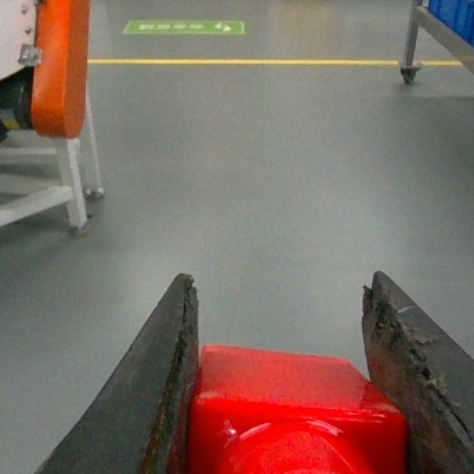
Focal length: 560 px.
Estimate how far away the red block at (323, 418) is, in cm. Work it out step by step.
True size ≈ 3.0 cm
Edge pixels: (191, 418), (404, 418)
Apparent size = 404 - 191 = 213 px
Distance from the camera = focal length × true size / apparent size = 560 × 3.0 / 213 = 7.9 cm
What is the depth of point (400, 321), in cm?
8.4
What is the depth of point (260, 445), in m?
0.07
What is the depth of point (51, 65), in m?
1.34
